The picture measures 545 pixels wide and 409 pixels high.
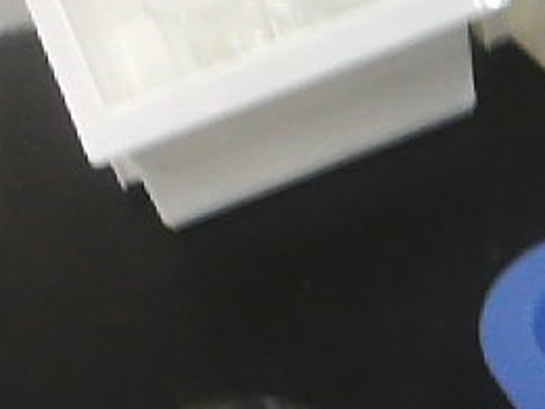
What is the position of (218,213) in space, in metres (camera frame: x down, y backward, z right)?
(0.004, -0.393, -0.021)

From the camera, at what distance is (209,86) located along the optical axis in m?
0.35

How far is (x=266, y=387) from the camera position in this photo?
1.030 feet

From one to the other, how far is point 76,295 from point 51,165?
101 millimetres

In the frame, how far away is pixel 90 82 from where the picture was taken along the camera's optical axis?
0.35 m

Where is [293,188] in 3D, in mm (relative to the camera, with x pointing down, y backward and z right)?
(-6, -392, 8)

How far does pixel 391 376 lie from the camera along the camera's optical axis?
0.993 ft

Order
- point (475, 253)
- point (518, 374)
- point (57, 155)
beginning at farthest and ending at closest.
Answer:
1. point (57, 155)
2. point (475, 253)
3. point (518, 374)

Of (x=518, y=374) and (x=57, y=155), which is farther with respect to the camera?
(x=57, y=155)

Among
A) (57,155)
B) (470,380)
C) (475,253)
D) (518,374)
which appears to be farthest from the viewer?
(57,155)

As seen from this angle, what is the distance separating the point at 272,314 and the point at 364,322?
3.3cm

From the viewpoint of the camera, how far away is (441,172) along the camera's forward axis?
1.223 ft

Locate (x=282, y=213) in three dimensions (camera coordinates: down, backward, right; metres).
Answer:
(0.004, -0.381, 0.004)

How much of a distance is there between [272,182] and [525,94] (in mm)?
102

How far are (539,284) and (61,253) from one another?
0.20m

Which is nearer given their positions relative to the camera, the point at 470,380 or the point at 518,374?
the point at 518,374

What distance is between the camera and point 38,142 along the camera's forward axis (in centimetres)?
48.3

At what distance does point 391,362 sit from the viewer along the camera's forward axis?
0.31m

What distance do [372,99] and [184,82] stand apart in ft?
0.24

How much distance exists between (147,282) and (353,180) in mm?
86

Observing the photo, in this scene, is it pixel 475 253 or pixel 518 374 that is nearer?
pixel 518 374

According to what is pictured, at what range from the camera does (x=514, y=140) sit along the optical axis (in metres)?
0.38

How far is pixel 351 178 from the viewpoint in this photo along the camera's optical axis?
1.268ft
